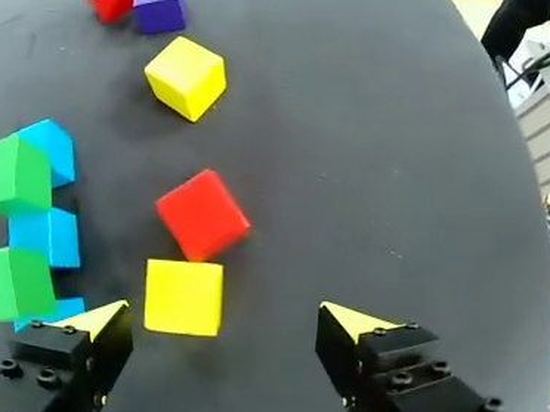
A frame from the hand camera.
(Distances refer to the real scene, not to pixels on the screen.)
<question>Pixel column 182, row 102 from pixel column 3, row 304, distance? Roughly is fine.</question>
<answer>5 inches</answer>
<question>Please estimate how far the red cube at column 204, row 214 lies from pixel column 73, row 115. Roughly is fine.</question>
<answer>5 inches</answer>
<question>Which of these is closer to the viewer: pixel column 73, row 115 or pixel column 3, row 304?</question>
<answer>pixel column 3, row 304</answer>
<question>How far off is the red cube at column 204, row 214 from whoever took this picture? Roughly is fine.</question>
<answer>5 inches</answer>
<question>Distance, pixel column 311, row 304 to pixel column 176, row 163? Roughly is fine.</question>
<answer>4 inches</answer>
<question>Tell which is farther away: pixel column 355, row 53 or pixel column 176, row 163.</question>
<answer>pixel column 355, row 53</answer>
<question>Estimate the distance from the camera to pixel column 247, row 204. Roughly is fine.</question>
<answer>6 inches</answer>
<question>How far from the camera would you say pixel column 311, row 304 is? Roughly is fine.</question>
<answer>6 inches</answer>
